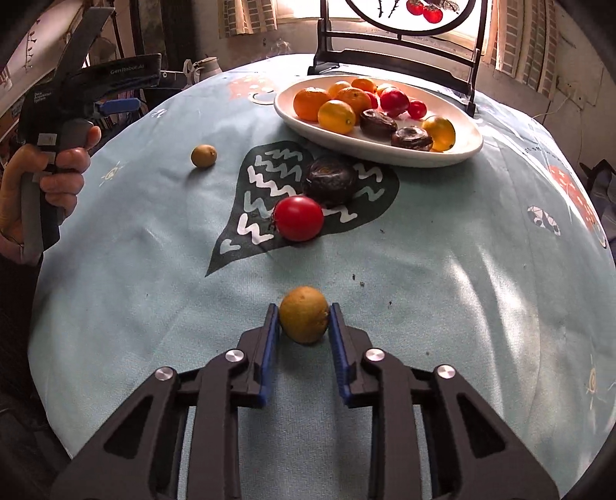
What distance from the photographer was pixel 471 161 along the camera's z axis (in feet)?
0.69

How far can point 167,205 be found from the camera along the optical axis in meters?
0.19

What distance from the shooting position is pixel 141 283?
145 mm

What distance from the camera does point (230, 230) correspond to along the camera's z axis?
0.17 m

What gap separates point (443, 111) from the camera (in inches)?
10.21

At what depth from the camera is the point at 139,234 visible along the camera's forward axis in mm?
173

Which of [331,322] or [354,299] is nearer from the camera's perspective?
[331,322]

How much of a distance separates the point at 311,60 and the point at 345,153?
0.56m

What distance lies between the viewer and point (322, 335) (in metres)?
0.12

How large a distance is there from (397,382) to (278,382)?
68mm

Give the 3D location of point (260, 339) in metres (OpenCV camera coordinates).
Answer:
(-0.019, 0.037, 0.093)

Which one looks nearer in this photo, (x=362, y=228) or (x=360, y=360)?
(x=360, y=360)

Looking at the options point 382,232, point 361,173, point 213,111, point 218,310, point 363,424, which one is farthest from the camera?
point 213,111

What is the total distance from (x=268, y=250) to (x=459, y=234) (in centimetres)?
14.3

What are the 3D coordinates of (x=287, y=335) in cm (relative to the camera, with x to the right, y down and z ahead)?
(-1.0, 4.6, 12.3)

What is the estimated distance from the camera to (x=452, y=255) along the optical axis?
143 millimetres

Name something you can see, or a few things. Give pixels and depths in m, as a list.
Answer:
- dark passion fruit (329,180): 0.165 m
- red tomato (298,217): 0.144 m
- small yellow-brown fruit (303,319): 0.111 m

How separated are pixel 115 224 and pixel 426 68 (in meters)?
0.61
